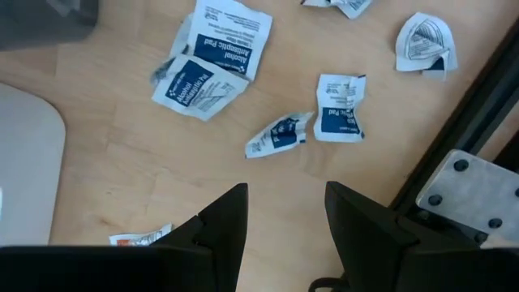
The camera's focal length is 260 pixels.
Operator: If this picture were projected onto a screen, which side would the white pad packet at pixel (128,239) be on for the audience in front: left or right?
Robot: Left.
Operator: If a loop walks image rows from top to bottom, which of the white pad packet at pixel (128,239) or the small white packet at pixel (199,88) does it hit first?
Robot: The small white packet.
